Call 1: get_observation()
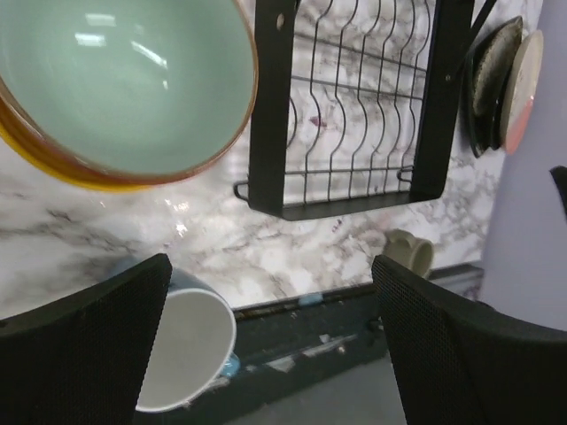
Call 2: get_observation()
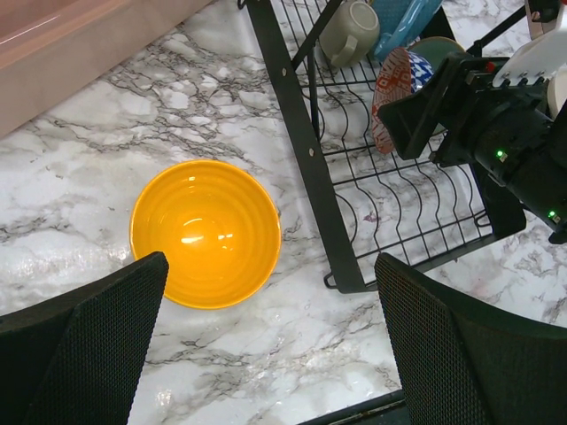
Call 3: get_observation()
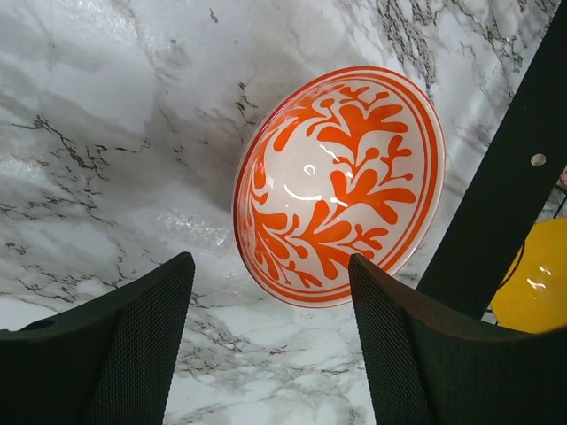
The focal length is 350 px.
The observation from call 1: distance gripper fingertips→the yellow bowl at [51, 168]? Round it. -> 0.12 m.
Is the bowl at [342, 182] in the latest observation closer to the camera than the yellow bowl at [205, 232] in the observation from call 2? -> Yes.
